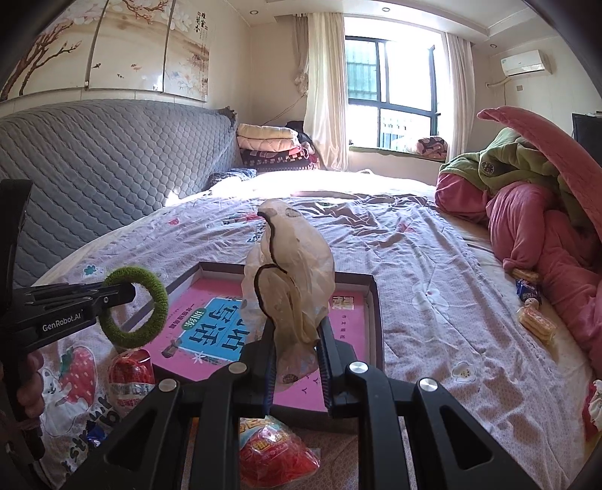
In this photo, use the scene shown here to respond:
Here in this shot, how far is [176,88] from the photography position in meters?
1.10

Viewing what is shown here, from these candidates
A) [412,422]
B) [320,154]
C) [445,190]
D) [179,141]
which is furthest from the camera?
[320,154]

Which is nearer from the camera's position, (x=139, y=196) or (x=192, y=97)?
(x=139, y=196)

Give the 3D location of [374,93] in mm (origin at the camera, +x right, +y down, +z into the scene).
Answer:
(1144, -2587, 2673)

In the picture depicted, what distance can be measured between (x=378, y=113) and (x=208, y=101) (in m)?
2.51

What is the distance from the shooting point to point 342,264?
1.451 ft

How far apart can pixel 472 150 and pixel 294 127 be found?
2.35 meters

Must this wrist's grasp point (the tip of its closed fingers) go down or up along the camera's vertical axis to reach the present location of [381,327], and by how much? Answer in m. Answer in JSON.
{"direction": "down", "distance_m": 0.031}

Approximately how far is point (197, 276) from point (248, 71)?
2.96 m

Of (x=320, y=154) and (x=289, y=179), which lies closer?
(x=289, y=179)

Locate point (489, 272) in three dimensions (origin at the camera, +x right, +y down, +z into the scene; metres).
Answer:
(0.435, 0.020, 0.396)

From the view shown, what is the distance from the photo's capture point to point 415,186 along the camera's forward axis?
1174 millimetres

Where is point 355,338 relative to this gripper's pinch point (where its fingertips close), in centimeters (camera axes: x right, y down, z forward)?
(6.6, 5.1, 12.9)

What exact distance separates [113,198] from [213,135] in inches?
38.31

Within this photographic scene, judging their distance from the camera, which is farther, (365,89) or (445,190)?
(365,89)

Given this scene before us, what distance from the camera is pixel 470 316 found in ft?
0.92

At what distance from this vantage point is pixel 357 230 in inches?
23.16

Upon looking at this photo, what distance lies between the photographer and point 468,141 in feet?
6.76

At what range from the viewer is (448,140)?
7.201ft

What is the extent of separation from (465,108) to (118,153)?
3.36 metres

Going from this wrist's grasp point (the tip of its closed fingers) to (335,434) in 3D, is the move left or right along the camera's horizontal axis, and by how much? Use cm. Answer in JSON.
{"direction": "right", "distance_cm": 3.0}

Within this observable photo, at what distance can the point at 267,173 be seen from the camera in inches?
64.11

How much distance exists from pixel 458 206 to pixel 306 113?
2.26 m

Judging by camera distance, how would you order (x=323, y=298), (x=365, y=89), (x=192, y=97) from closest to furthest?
(x=323, y=298) → (x=192, y=97) → (x=365, y=89)

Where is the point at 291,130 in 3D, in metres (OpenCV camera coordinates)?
(-0.067, -1.145, 1.757)

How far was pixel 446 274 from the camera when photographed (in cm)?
38.7

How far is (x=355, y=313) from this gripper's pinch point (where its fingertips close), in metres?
0.19
